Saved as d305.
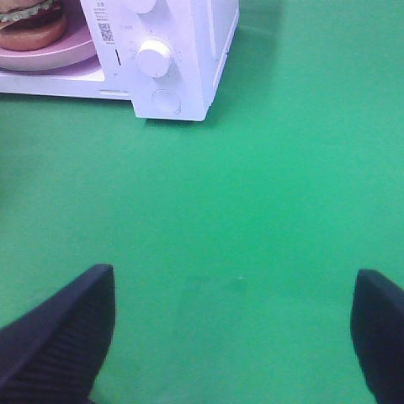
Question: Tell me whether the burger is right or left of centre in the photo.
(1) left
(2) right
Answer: (1) left

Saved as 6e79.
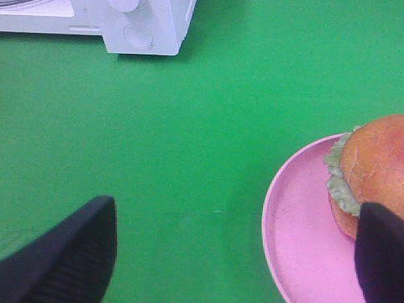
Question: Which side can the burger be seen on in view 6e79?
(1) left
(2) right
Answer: (2) right

